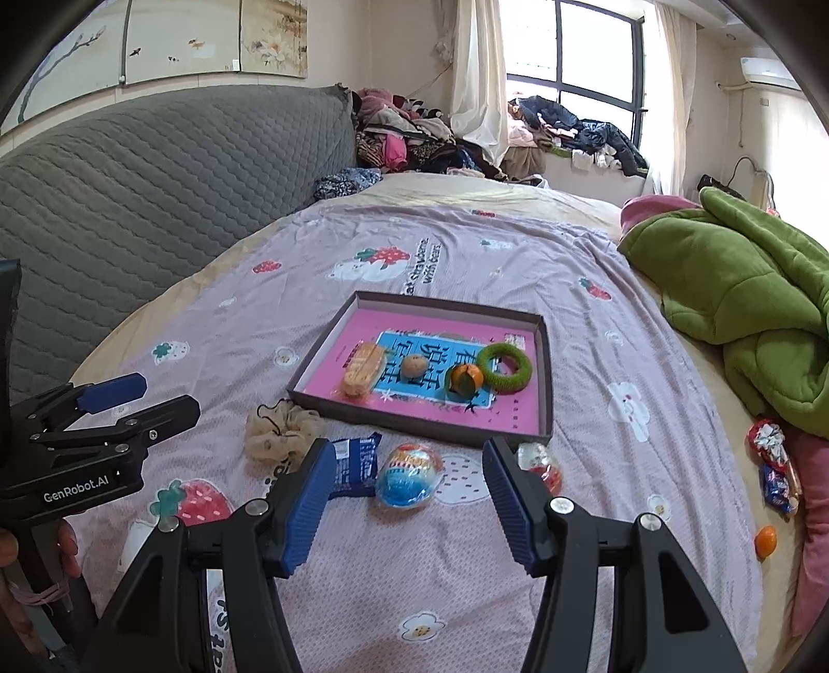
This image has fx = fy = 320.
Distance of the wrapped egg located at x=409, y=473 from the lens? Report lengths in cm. 24.4 cm
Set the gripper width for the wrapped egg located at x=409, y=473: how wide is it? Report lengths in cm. 4.6 cm
